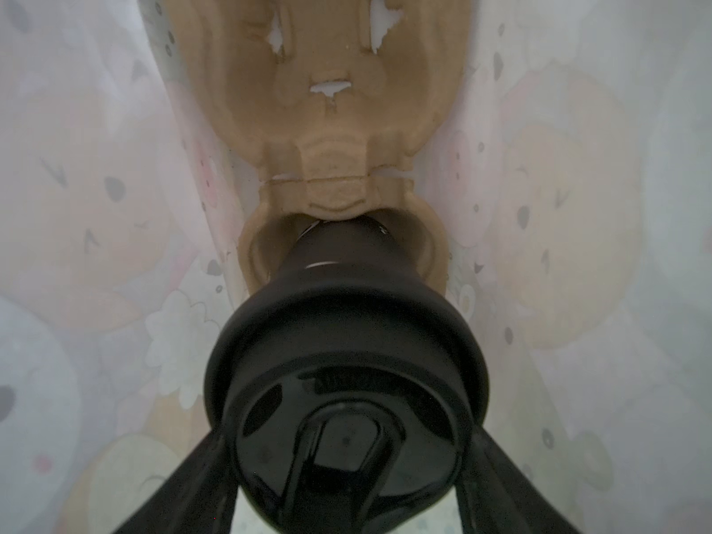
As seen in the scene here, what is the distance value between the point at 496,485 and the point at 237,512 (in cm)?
21.7

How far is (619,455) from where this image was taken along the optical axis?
19.0cm

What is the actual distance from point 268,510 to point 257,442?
25 millimetres

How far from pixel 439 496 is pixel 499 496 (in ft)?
0.086

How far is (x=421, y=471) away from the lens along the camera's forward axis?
0.086m

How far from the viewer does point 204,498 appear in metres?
0.073

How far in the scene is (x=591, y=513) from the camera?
0.201 m

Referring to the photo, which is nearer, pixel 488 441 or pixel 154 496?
pixel 154 496

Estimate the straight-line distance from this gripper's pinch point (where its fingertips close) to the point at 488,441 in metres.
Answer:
0.042

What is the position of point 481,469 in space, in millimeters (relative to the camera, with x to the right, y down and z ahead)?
(33, 50, 82)

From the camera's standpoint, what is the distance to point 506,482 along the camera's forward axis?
73 millimetres

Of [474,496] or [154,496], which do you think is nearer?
[154,496]

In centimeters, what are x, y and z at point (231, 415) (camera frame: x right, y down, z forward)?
(-3.0, 3.4, 7.3)

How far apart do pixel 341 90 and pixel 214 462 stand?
0.137 meters

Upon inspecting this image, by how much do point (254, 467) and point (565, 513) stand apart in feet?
0.755

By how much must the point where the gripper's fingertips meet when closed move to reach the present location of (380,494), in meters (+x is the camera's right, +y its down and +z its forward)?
(0.011, 0.013, -0.008)

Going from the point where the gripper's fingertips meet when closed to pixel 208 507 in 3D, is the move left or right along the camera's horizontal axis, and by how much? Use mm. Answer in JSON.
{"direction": "left", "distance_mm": 35}

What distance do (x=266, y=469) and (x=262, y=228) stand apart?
0.279ft

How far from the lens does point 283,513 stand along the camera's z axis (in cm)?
8.6

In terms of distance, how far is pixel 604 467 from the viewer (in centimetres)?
19.4

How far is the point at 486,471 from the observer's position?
0.080 m

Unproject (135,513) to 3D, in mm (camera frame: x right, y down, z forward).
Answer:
(-45, 47, 61)

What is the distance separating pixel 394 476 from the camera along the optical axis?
8.6cm
